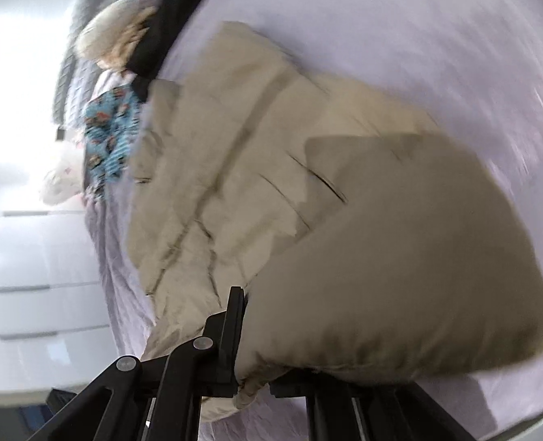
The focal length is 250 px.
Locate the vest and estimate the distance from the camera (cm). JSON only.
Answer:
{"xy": [257, 149], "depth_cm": 25.4}

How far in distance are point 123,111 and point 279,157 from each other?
72.2 cm

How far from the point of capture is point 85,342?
50.54 inches

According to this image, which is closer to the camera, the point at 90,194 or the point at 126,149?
the point at 126,149

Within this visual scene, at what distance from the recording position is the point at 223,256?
0.961ft

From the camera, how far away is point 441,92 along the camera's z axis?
147 millimetres

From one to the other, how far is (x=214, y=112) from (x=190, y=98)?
0.076 metres

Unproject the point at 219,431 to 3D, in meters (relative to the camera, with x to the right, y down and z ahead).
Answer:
(-0.080, 0.360, 0.309)

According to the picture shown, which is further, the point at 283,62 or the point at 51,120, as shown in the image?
the point at 51,120

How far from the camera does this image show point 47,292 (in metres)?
1.211

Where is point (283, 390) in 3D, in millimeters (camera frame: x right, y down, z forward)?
(5, 52, 65)

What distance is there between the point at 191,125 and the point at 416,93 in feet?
0.939

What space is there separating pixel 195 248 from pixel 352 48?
327 mm

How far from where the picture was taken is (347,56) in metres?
0.201

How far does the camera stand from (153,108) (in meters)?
0.396

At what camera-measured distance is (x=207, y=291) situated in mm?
316

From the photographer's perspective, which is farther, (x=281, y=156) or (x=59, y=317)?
(x=59, y=317)

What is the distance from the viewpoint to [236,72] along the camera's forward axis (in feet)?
0.874
